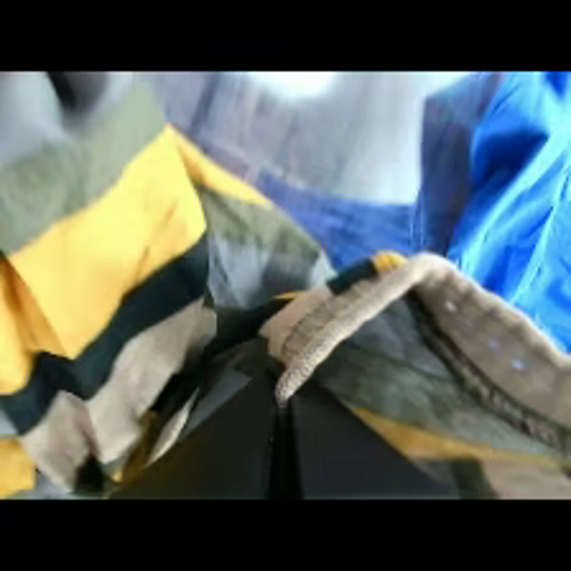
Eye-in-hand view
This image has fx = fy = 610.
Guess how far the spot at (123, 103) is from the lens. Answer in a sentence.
The photo places the spot at (123, 103) at a depth of 161 mm.
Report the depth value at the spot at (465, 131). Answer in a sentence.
In camera coordinates, the spot at (465, 131) has a depth of 535 mm.
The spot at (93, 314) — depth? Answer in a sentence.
The camera sees the spot at (93, 314) at a depth of 166 mm.
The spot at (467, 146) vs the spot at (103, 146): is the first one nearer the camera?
No
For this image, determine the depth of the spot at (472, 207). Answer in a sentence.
From the lens, the spot at (472, 207) is about 564 mm away.
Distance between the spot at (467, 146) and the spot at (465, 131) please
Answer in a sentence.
From the spot at (467, 146) to the spot at (465, 131) it is 15 mm.
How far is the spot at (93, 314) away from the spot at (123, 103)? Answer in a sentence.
The distance separating the spot at (93, 314) and the spot at (123, 103) is roughly 57 mm.
